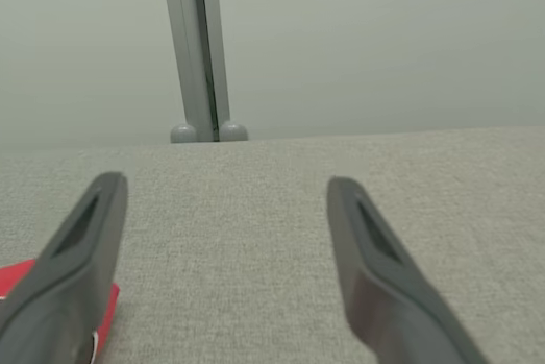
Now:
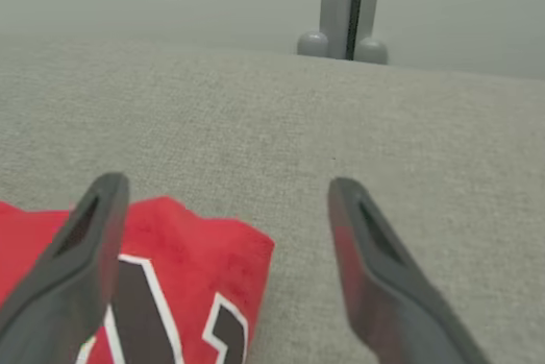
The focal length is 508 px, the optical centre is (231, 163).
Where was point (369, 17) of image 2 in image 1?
[225, 105]
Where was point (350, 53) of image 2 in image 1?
[216, 137]
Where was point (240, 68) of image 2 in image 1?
[96, 161]
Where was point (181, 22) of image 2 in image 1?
[64, 132]
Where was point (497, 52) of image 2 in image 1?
[333, 119]
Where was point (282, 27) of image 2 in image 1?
[150, 124]
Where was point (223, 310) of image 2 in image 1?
hidden
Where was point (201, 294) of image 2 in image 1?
hidden
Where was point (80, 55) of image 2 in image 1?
out of view
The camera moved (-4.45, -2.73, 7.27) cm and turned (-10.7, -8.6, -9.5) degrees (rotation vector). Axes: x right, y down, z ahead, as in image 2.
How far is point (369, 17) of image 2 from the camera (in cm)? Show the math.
Same point in image 1: (225, 105)
Lens distortion: small
Corrected for the turn = (225, 105) rotated by (10.7, 8.6, 9.5) degrees = (321, 11)
Shift in x = 321 - 369 = -48 px
Pixels from centre = 321 - 231 = 90 px
Depth = (focal length · move right - pixels from centre · move ahead) / shift = (508 · (-4.45) - 90 · 7.27) / (-48) = (-2260.6 - 654.3) / (-48) = -2914.9 / (-48) = 60.7 cm
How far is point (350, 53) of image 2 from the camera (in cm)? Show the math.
Same point in image 1: (216, 137)
Lens distortion: small
Corrected for the turn = (216, 137) rotated by (10.7, 8.6, 9.5) degrees = (306, 44)
Shift in x = 306 - 350 = -44 px
Pixels from centre = 306 - 231 = 75 px
Depth = (focal length · move right - pixels from centre · move ahead) / shift = (508 · (-4.45) - 75 · 7.27) / (-44) = (-2260.6 - 545.25) / (-44) = -2805.85 / (-44) = 63.8 cm
